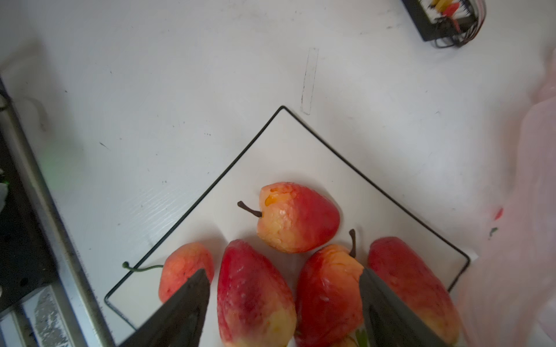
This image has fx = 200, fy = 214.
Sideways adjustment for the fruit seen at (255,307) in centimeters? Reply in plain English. 1.6 cm to the left to line up with the fruit seen at (255,307).
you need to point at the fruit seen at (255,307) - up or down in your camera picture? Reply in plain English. Looks like down.
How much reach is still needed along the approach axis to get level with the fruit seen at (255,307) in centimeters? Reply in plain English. The fruit seen at (255,307): 0.6 cm.
